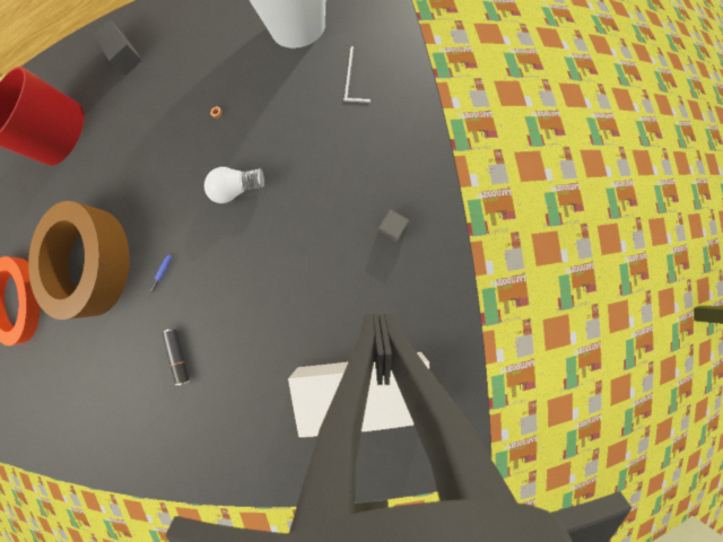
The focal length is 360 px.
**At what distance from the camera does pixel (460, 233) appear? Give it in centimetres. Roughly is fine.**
30 centimetres

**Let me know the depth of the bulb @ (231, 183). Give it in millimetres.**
276 millimetres

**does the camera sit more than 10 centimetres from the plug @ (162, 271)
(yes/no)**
yes

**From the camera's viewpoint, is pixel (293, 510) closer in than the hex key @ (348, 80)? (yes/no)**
no

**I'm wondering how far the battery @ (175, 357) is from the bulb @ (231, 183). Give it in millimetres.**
161 millimetres

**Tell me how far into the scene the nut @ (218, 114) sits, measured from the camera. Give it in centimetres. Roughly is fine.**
30 centimetres

